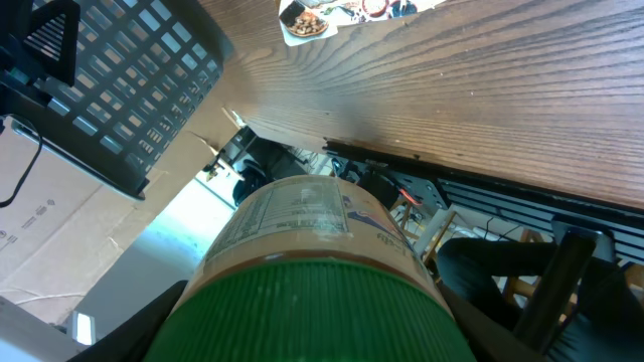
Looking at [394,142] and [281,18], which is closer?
[281,18]

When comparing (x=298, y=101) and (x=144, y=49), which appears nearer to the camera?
(x=144, y=49)

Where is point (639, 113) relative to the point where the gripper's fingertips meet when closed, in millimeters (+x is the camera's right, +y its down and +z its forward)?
(201, -77, 108)

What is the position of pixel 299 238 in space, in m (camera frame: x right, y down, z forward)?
(-0.004, 0.013, 0.071)

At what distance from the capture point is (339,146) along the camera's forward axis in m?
0.58

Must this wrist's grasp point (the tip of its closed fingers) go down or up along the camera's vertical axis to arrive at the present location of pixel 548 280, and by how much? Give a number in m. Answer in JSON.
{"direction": "down", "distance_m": 0.058}

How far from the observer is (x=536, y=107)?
9.80 inches

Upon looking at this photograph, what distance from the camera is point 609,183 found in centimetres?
26.3

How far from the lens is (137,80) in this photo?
44.5cm

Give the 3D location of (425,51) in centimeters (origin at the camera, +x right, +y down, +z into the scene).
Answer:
(9.0, -10.9, 27.6)

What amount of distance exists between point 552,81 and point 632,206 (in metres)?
0.14

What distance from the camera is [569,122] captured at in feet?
0.79

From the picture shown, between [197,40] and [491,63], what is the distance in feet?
1.35

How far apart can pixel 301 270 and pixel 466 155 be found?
345mm

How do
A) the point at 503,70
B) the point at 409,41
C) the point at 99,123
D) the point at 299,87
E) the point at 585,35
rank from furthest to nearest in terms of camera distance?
the point at 299,87
the point at 99,123
the point at 409,41
the point at 503,70
the point at 585,35

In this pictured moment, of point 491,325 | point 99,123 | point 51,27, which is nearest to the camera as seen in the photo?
point 491,325

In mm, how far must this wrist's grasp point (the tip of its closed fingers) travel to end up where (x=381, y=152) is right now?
420

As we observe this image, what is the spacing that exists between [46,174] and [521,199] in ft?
3.00

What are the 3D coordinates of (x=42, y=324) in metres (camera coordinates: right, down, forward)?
(-0.258, 0.135, 0.302)

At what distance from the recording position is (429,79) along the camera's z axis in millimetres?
301

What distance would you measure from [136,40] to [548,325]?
566 mm

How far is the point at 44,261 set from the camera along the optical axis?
2.538 ft

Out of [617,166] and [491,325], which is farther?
[617,166]

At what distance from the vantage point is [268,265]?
0.06 m

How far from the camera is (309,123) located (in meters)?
0.59

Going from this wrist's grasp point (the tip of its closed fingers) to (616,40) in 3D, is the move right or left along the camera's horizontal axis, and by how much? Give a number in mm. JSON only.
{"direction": "right", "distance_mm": 165}

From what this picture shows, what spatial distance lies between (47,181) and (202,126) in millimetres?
371
